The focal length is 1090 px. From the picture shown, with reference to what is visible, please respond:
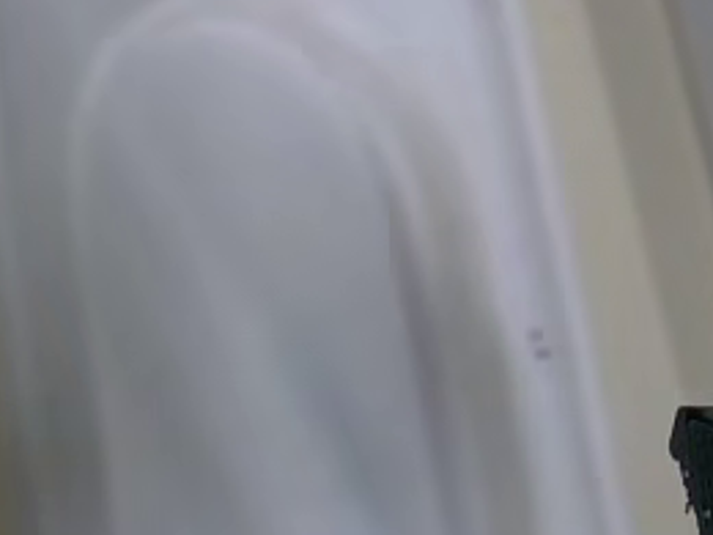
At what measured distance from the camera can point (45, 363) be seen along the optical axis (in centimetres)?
12.3

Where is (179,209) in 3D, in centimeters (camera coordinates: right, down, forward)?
(-2.3, -0.7, 14.0)

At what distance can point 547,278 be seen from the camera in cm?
16.9

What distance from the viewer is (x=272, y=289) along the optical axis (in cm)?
14.5

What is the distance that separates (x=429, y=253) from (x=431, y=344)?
1.3cm

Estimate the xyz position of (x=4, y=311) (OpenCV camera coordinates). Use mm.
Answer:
(-41, 5, 122)

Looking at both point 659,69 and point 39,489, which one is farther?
point 659,69

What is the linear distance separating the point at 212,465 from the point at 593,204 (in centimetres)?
8.3

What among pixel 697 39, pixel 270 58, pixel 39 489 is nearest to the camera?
pixel 39 489

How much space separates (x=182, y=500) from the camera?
12.8 cm

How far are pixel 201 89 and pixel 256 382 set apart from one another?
0.041 m

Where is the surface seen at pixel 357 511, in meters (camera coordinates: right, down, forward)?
(0.000, 0.032, 0.143)

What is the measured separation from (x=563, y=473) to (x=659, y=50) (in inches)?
3.26

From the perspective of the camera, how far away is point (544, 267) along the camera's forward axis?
16.9cm

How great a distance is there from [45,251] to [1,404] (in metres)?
0.020

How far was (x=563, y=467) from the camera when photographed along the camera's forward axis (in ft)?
0.533

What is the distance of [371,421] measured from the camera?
0.485ft

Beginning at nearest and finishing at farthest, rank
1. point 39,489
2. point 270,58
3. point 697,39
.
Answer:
point 39,489 < point 270,58 < point 697,39

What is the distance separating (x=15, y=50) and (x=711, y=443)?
91 mm

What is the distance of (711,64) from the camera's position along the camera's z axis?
0.207 metres

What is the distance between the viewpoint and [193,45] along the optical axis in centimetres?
14.9

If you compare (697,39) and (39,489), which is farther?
(697,39)
